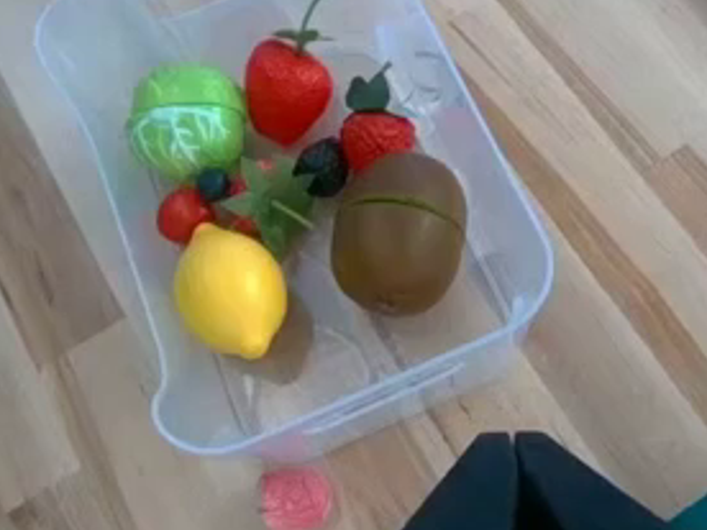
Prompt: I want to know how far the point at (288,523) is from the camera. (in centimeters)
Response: around 32.0cm

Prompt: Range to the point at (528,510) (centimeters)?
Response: around 8.2cm

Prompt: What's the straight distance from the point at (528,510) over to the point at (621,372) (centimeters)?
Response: around 28.2cm

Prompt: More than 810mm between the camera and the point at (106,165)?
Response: no

